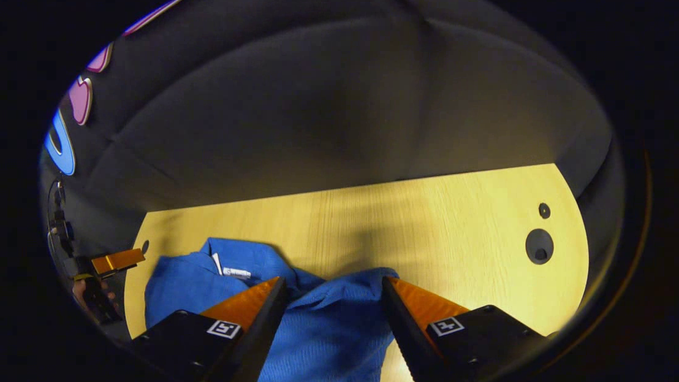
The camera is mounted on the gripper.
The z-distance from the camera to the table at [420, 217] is 0.23 m.
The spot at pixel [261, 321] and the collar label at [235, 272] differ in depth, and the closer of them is the spot at pixel [261, 321].
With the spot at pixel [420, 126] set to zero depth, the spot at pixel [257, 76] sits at -0.05 m.
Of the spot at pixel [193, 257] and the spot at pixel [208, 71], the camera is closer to the spot at pixel [208, 71].
